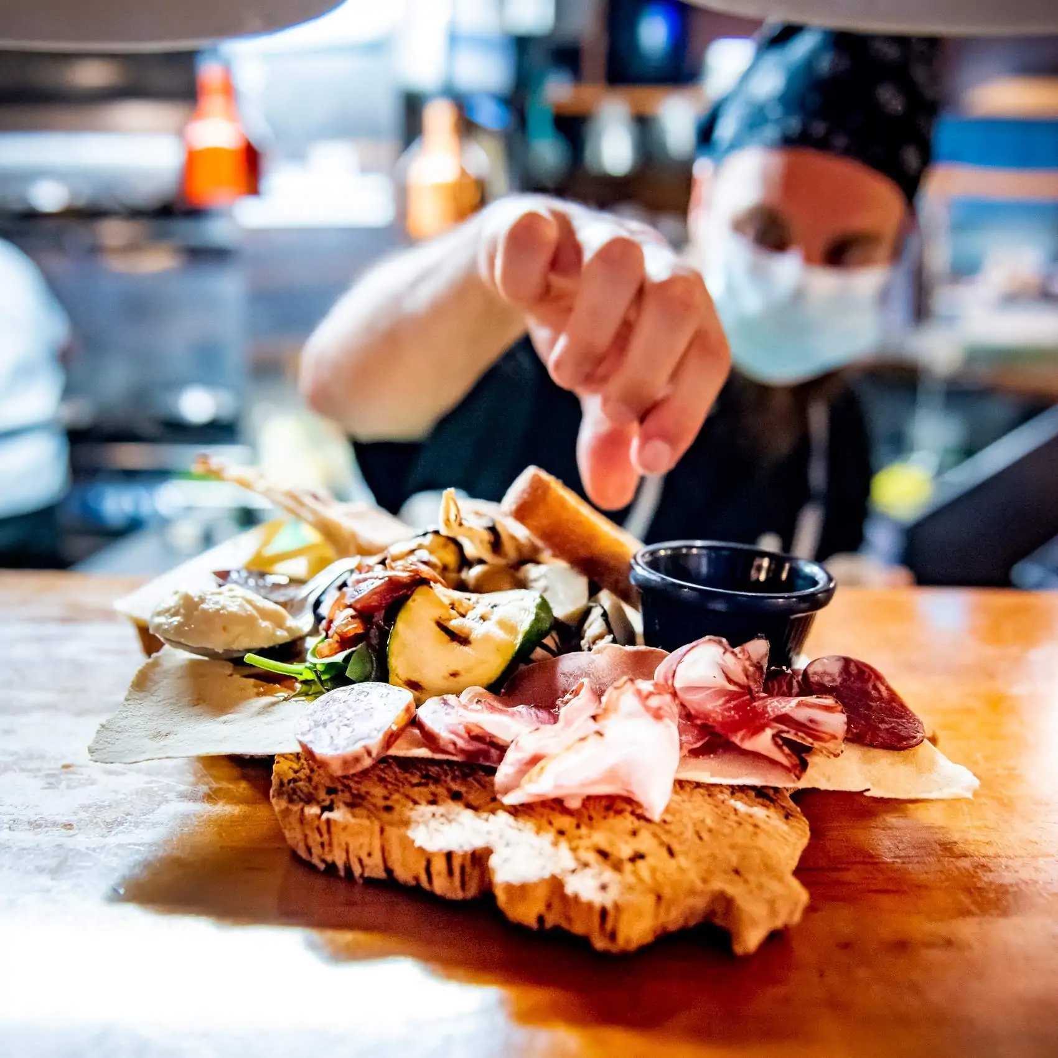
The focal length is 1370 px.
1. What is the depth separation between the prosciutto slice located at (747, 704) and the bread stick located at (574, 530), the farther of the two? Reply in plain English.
Depth difference is 9.7 centimetres.
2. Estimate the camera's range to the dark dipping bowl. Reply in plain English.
Estimated at 46.5 centimetres.
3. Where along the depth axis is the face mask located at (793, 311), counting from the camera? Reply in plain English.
Close to 90.2 centimetres.
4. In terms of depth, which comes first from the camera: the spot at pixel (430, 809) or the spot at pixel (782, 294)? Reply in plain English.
It looks like the spot at pixel (430, 809) is nearer.
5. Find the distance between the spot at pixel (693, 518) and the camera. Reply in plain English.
Maybe 97.9 centimetres.
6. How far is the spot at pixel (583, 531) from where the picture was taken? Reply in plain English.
About 53.3 centimetres.
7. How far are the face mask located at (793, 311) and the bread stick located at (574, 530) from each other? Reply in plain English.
Estimated: 42.7 centimetres.
